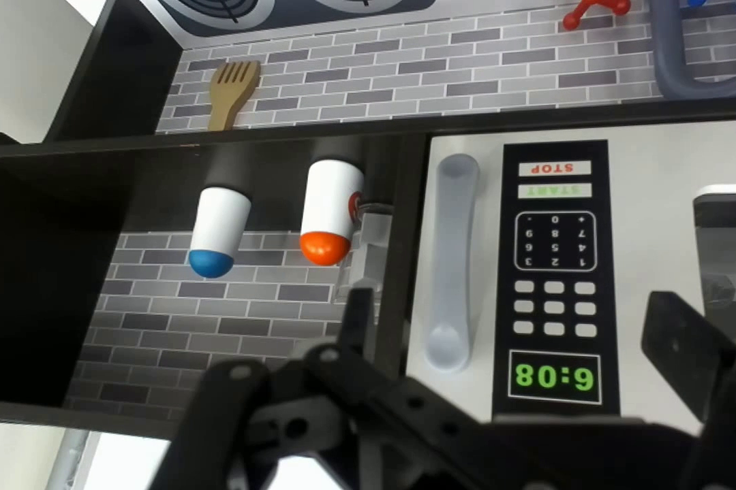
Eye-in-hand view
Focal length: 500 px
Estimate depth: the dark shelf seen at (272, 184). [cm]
About 32.4 cm.

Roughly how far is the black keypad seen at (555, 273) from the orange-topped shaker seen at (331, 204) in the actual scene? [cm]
About 12.9 cm.

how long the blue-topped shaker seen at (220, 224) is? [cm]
About 6.0 cm.

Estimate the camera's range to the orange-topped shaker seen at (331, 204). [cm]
About 27.9 cm.

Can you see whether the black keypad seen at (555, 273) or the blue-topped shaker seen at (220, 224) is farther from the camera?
The blue-topped shaker.

